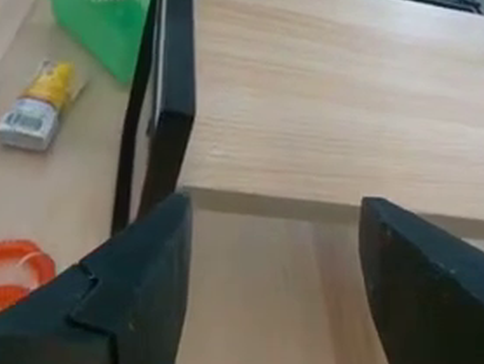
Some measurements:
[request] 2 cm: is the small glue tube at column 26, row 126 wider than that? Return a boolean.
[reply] True
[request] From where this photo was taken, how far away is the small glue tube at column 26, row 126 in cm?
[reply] 38.3 cm
